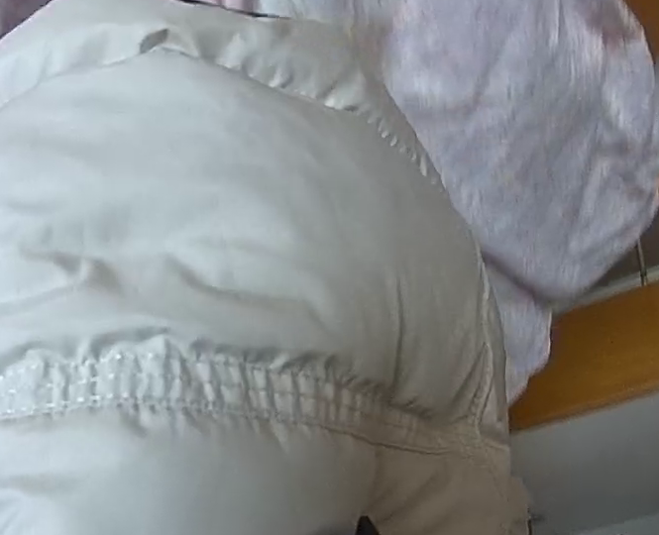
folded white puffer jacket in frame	Yes
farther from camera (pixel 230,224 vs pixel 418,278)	Pixel 418,278
